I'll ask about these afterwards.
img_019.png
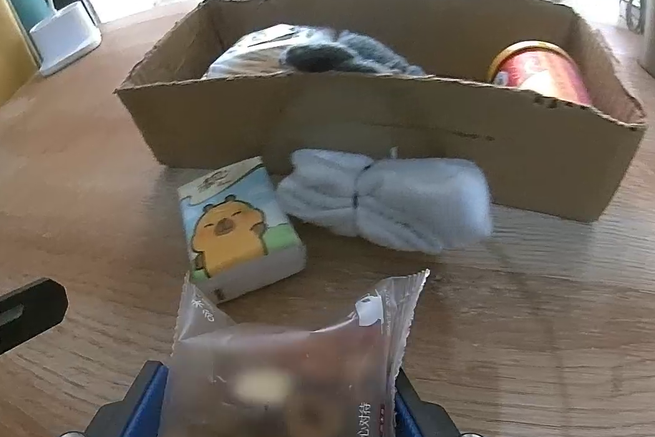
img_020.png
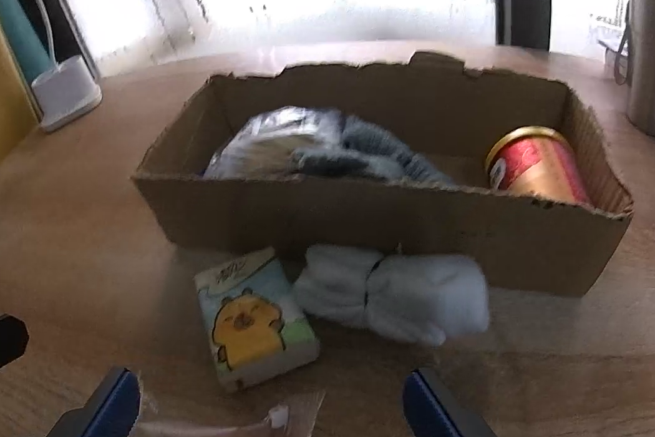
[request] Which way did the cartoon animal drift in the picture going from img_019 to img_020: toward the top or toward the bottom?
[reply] toward the bottom
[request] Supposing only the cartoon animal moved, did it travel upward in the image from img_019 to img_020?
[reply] no
